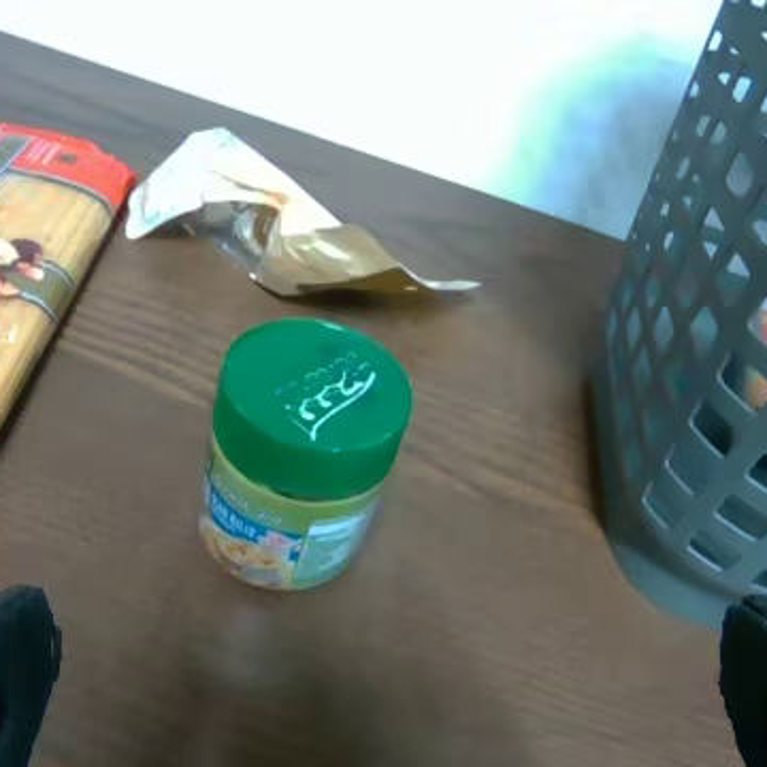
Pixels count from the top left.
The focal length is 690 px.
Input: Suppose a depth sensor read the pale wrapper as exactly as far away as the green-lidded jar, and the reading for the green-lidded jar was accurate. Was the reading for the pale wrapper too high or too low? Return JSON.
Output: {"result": "too low"}
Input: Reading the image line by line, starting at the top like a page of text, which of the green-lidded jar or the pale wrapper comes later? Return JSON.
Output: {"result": "the green-lidded jar"}
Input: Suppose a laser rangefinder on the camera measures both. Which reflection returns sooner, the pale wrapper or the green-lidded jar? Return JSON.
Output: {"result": "the green-lidded jar"}
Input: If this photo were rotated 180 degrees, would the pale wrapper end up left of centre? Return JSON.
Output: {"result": "no"}
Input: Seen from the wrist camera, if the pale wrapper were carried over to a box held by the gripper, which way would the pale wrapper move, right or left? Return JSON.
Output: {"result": "right"}
